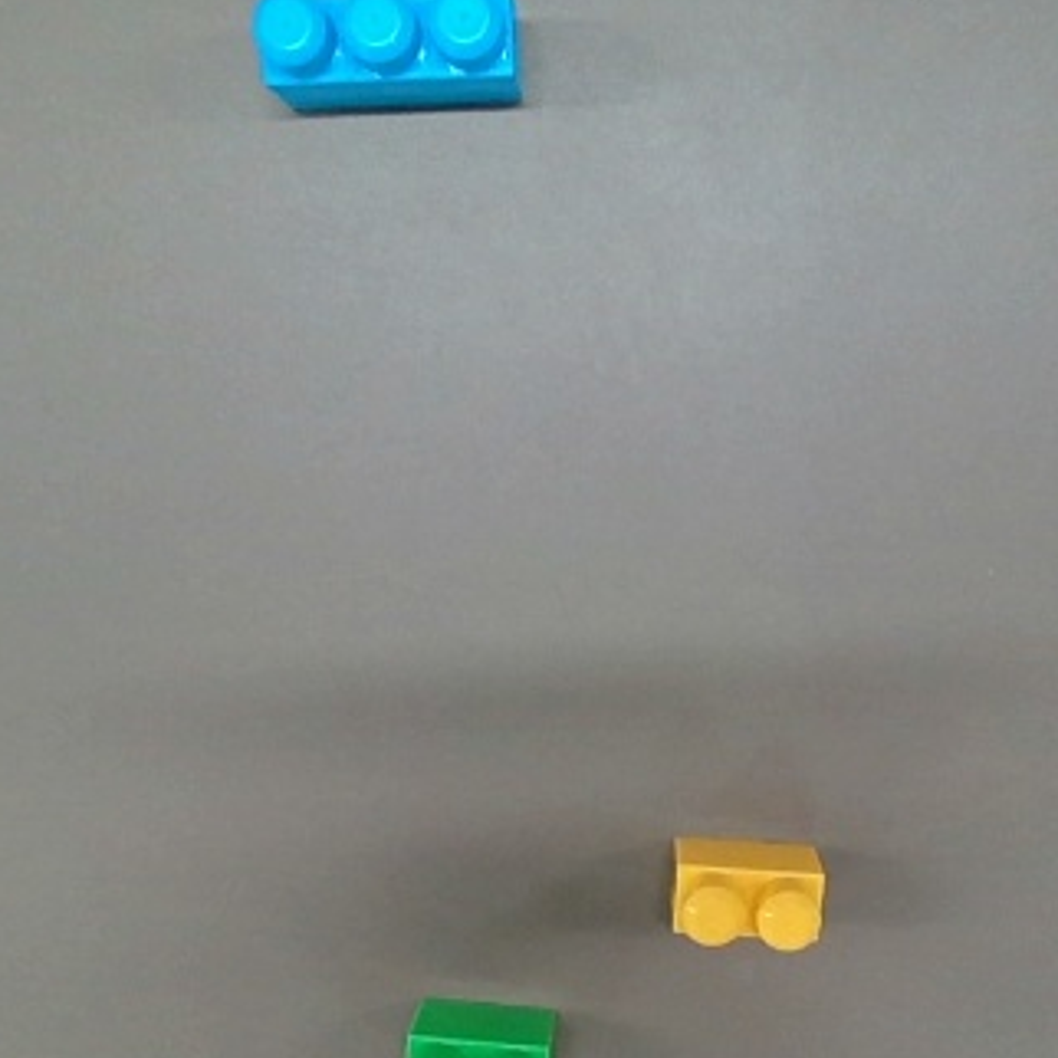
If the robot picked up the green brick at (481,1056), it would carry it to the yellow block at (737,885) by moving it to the right in the frame.
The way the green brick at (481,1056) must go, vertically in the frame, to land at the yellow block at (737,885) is up.
